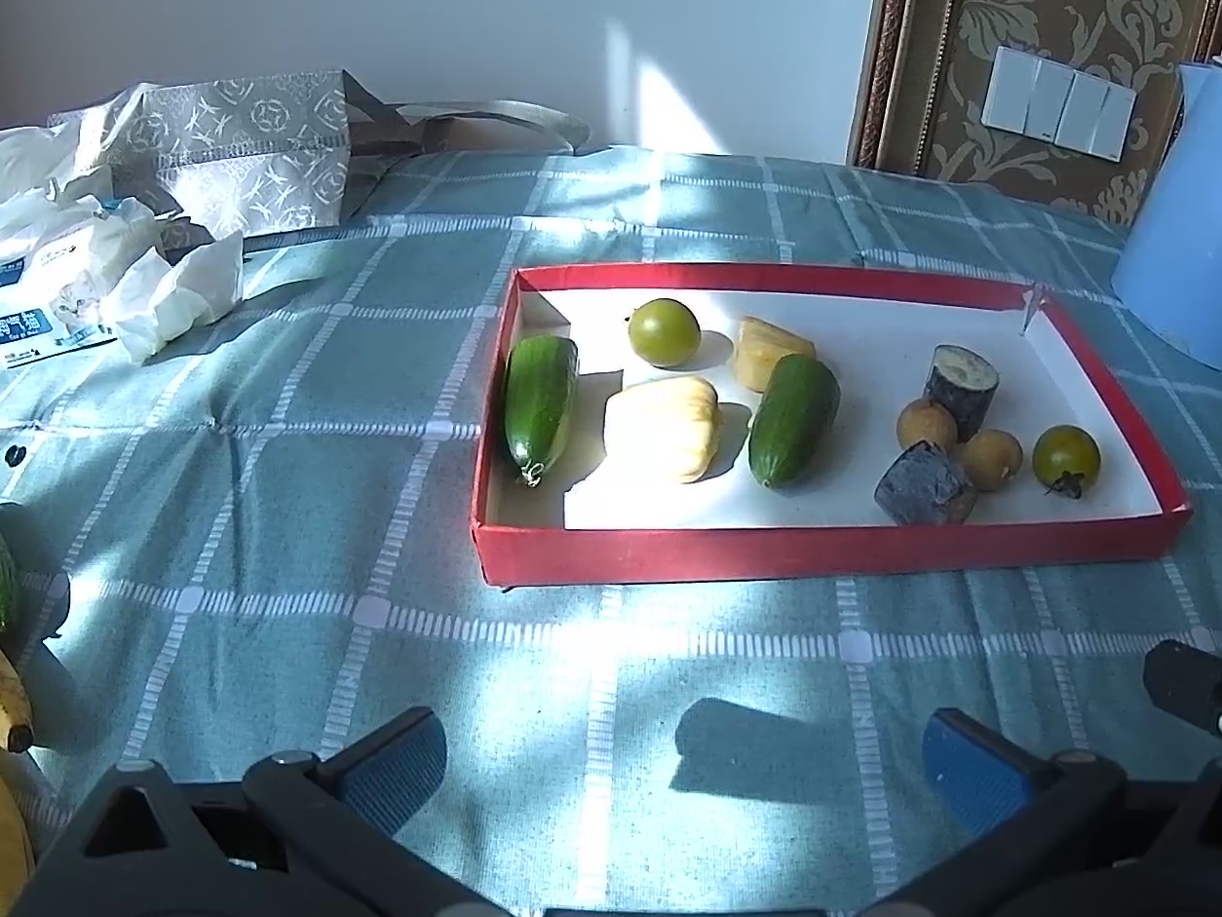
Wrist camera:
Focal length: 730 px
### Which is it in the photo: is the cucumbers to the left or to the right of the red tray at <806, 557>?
left

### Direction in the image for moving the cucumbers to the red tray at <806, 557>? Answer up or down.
down

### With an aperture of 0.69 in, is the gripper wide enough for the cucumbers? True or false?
false

